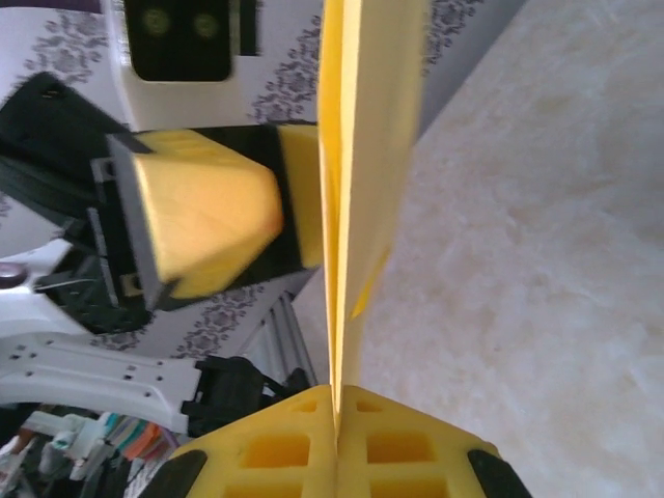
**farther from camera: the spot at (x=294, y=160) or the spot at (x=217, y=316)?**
The spot at (x=217, y=316)

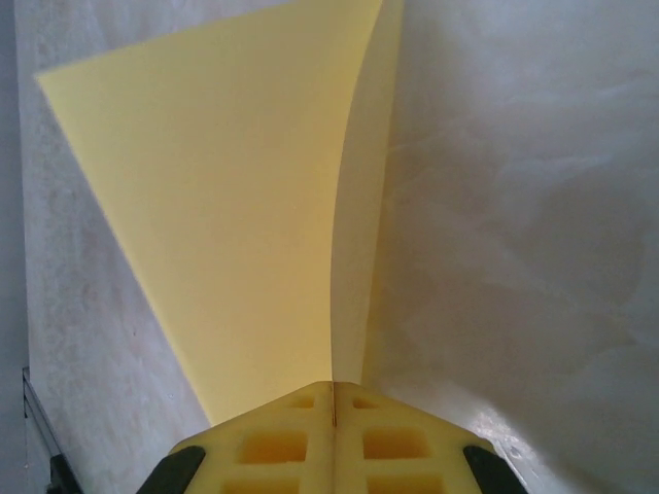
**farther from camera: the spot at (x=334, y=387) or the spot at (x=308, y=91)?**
The spot at (x=308, y=91)

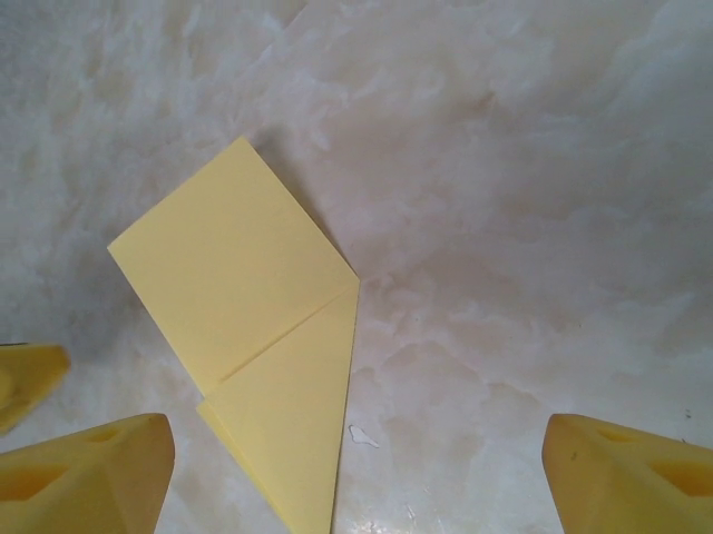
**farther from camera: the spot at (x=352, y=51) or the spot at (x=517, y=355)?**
The spot at (x=352, y=51)

